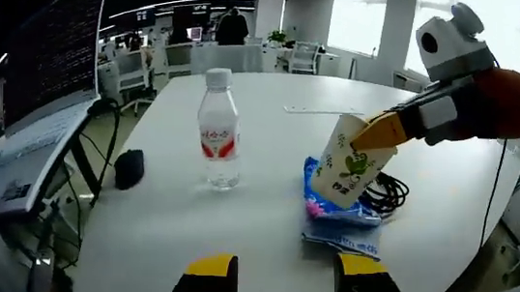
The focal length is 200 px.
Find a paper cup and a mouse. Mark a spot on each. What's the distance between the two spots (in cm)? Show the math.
Paper cup: at (343, 173), depth ≈ 18.7 cm
Mouse: at (130, 161), depth ≈ 28.3 cm
Gap across the image ≈ 32.6 cm
Depth gap = 28.3 - 18.7 = 9.6 cm
Straight-line distance = sqrt(gap across the image^2 + depth gap^2) = sqrt(32.6^2 + 9.6^2) = 34.0 cm
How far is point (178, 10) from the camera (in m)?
2.119
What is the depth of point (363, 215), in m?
0.235
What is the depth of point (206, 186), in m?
0.304
